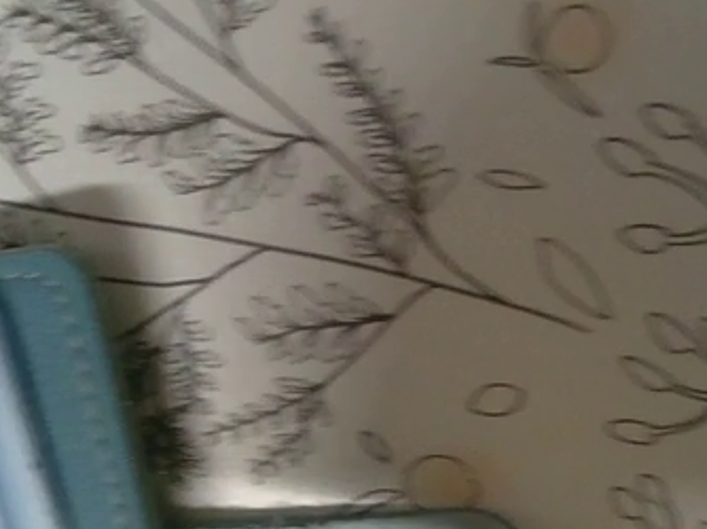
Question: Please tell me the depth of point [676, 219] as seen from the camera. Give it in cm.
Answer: About 8.9 cm

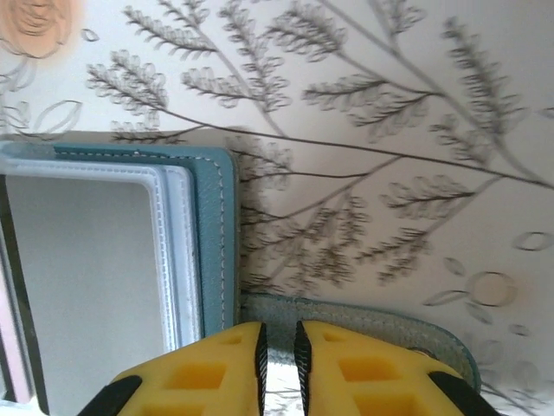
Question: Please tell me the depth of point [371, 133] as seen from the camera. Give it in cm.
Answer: About 7.5 cm

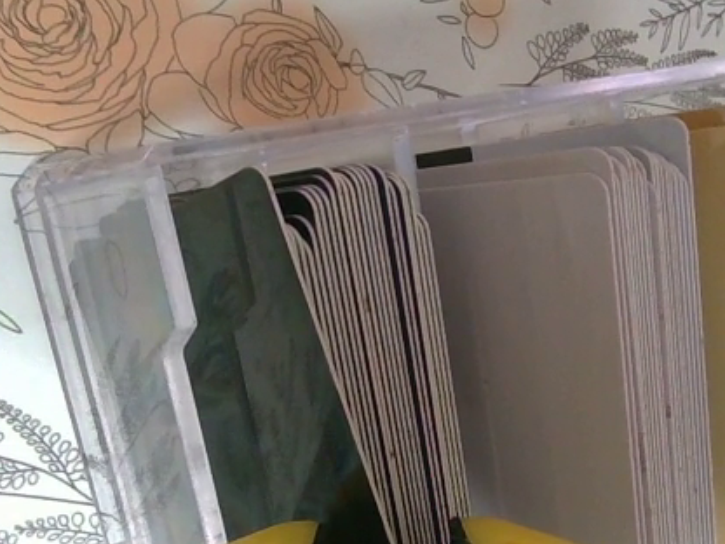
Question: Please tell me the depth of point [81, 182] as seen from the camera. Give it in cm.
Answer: About 12.5 cm

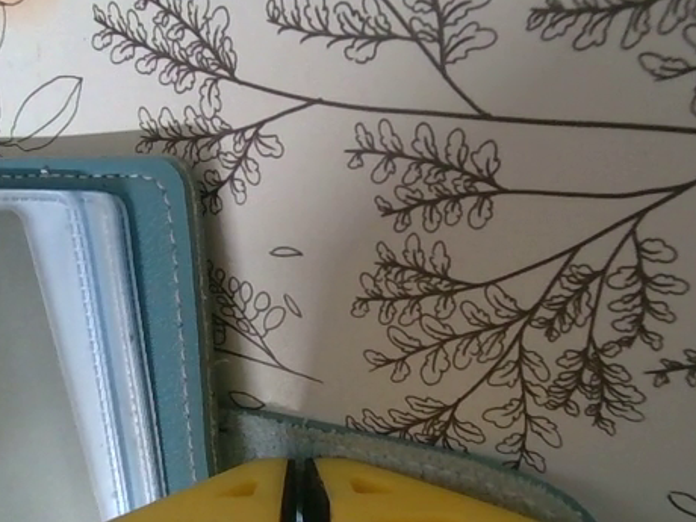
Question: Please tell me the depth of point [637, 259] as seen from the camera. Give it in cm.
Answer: About 6.6 cm

